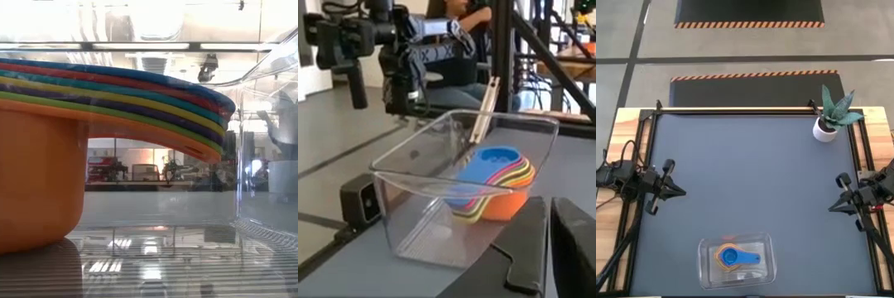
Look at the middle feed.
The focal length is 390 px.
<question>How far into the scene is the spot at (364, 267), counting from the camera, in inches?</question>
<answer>Depth: 16.3 in.</answer>
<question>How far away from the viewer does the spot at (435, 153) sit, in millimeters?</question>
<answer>Around 546 mm.</answer>
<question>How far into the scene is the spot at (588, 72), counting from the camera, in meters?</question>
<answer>Depth: 1.825 m.</answer>
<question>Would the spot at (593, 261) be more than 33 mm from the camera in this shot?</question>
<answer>yes</answer>
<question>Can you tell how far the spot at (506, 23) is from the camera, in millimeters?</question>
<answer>About 791 mm from the camera.</answer>
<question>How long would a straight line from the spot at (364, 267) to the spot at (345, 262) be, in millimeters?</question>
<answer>Best guess: 24 mm.</answer>
